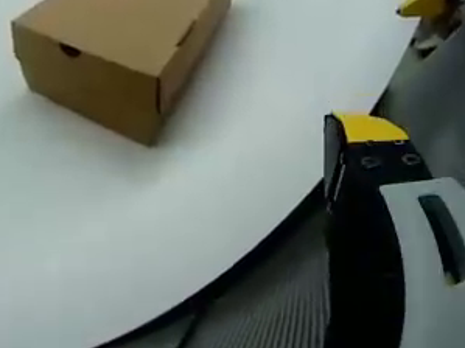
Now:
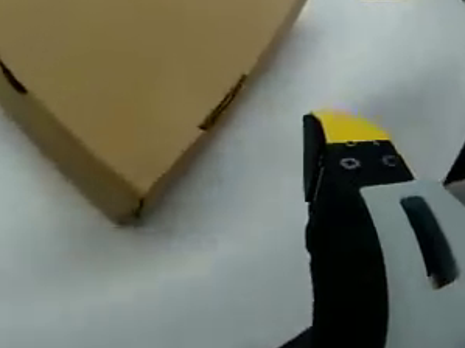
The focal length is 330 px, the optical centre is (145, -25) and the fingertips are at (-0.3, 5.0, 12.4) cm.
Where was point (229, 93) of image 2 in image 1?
[188, 28]
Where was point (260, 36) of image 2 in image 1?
[201, 1]
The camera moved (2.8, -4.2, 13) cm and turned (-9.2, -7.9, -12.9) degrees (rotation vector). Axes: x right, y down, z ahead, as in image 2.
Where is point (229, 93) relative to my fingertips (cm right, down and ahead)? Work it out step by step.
In image 1: (188, 28)
Lens distortion: too large to triangulate
Estimated depth ≈ 14.7 cm
Right of the camera ≈ 4.0 cm
Down from the camera ≈ 5.7 cm
Offset = (right, down, depth) - fingertips = (4.0, 5.7, 14.7) - (-0.3, 5.0, 12.4) = (4.3, 0.7, 2.3) cm
Is that point where the fingertips would close? no
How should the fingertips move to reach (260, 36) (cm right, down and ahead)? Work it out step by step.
In image 1: (201, 1)
Lens distortion: small
Corrected for the turn = (201, 1) rotated by (9.2, 7.9, 12.9) degrees = (247, -34)
Shift in y = -34 - 36 = -70 px
Pixels from centre = -34 - (-25) = -9 px
Depth = (focal length × move down - pixels from centre × move ahead) / shift = (330 × (-4.2) - (-9) × 13) / (-70) = (-1386 - (-117)) / (-70) = -1269 / (-70) = 18.1 cm
Right of the camera ≈ 6.7 cm
Down from the camera ≈ 3.6 cm
Offset = (right, down, depth) - fingertips = (6.7, 3.6, 18.1) - (-0.3, 5.0, 12.4) = (7.0, -1.4, 5.7) cm
Is that point where the fingertips would close? no
